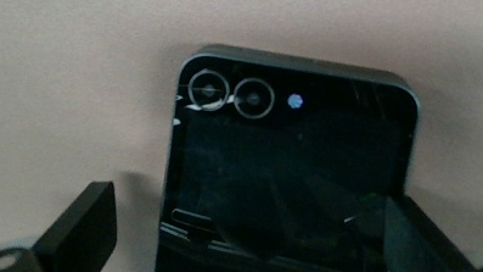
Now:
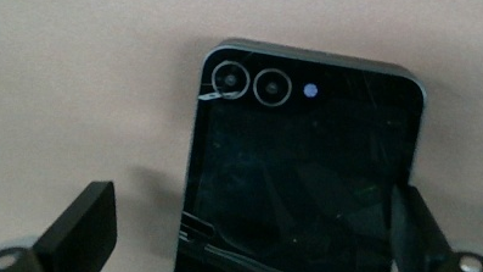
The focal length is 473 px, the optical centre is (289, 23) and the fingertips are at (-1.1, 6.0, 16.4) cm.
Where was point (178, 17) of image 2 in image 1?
[150, 22]
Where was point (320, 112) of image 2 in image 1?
[306, 124]
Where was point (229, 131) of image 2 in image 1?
[208, 142]
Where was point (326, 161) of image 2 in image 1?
[312, 174]
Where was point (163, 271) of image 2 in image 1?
out of view
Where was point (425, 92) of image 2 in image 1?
[418, 100]
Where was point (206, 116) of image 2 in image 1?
[184, 128]
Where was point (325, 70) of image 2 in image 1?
[311, 79]
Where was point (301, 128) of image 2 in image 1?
[285, 141]
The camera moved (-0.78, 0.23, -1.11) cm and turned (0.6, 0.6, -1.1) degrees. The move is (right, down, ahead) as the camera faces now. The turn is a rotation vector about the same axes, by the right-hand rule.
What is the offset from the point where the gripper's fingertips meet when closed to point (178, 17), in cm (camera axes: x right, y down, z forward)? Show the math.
In image 1: (150, 22)
Lens distortion: small
With the camera's turn undone = (150, 22) rotated by (-0.6, -0.6, 1.1) degrees = (145, 24)
Shift in x = 145 - 178 = -33 px
Pixels from centre = 145 - 289 = -144 px
Depth = (focal length * move right - pixels from centre * move ahead) / shift = (473 * (-0.78) - (-144) * (-1.11)) / (-33) = (-368.94 - 159.84) / (-33) = -528.78 / (-33) = 16.0 cm
Right of the camera = (x - centre x) * depth / focal length = (178 - 289) * 16.0 / 473 = -3.8 cm
Down from the camera = (y - centre y) * depth / focal length = (17 - 23) * 16.0 / 473 = -0.2 cm
Offset = (right, down, depth) - fingertips = (-3.8, -0.2, 16.0) - (-1.1, 6.0, 16.4) = (-2.7, -6.2, -0.4) cm
Between the fingers? no
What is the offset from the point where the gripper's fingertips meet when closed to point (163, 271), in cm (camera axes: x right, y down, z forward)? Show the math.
In image 1: out of view, so can't triangulate
Depth by eye ≈ 17.2 cm
Right of the camera = (x - centre x) * depth / focal length = (163 - 289) * 17.2 / 473 = -4.6 cm
Down from the camera = (y - centre y) * depth / focal length = (271 - 23) * 17.2 / 473 = 9.0 cm
Offset = (right, down, depth) - fingertips = (-4.6, 9.0, 17.2) - (-1.1, 6.0, 16.4) = (-3.5, 3.0, 0.8) cm
Between the fingers? no
